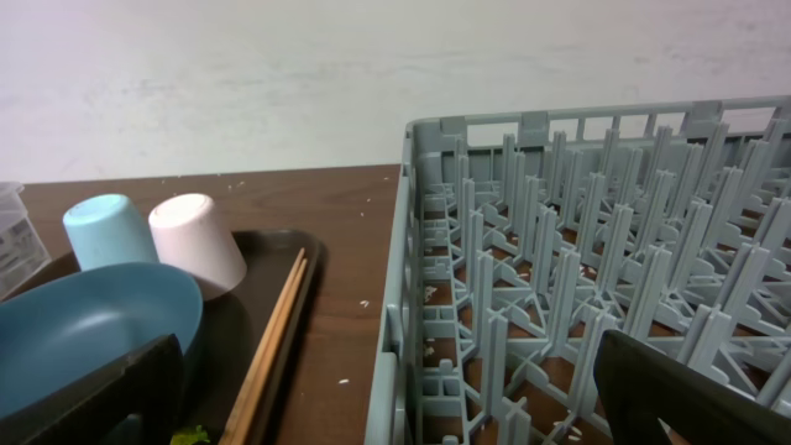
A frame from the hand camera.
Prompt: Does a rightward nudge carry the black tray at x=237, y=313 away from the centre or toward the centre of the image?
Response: toward the centre

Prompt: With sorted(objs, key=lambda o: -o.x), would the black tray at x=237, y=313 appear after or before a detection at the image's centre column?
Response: after

